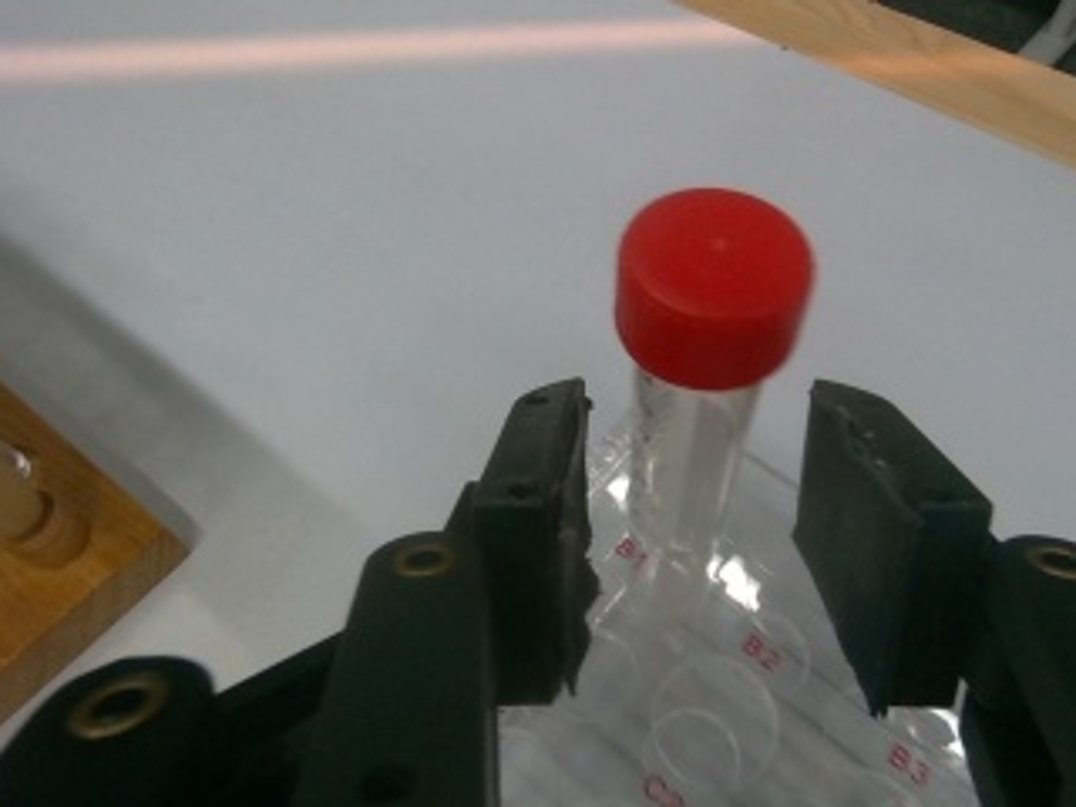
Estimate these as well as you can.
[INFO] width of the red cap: 19 mm
